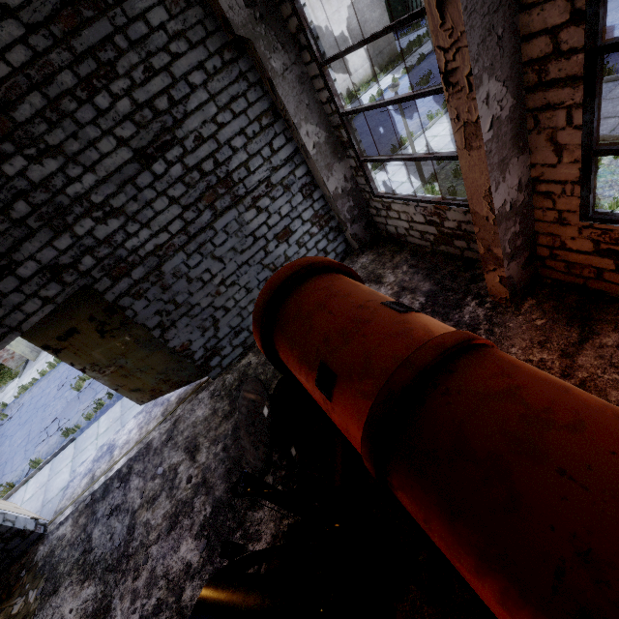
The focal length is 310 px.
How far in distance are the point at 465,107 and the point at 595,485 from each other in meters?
3.85

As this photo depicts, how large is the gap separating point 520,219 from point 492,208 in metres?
0.75

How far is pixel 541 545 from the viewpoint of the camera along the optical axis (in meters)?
2.04

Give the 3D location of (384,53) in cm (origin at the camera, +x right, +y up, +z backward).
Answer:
(618, 2109, -2552)

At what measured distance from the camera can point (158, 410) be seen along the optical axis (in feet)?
30.4

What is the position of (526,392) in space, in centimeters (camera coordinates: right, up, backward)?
(186, -71, -265)

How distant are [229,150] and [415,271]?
4.99 m

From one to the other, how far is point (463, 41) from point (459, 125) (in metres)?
0.87

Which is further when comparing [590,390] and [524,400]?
[590,390]

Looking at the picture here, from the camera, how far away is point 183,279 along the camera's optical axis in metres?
7.19

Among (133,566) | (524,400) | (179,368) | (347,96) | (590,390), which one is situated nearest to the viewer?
(524,400)

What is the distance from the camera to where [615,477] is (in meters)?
2.00

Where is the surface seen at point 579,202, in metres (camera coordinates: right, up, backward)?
(3.66, 1.45, -4.20)

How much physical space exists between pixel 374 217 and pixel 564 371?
5702mm

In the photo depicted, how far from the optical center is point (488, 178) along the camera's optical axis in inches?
159

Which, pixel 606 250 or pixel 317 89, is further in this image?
pixel 317 89

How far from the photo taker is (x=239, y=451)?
6543 mm

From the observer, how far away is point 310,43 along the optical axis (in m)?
5.89

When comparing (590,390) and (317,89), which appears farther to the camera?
(317,89)

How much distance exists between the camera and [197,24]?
5.68 m

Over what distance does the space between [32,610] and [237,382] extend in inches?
239

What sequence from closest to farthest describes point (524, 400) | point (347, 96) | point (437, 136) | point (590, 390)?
1. point (524, 400)
2. point (590, 390)
3. point (437, 136)
4. point (347, 96)

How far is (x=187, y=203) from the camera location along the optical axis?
6.66m
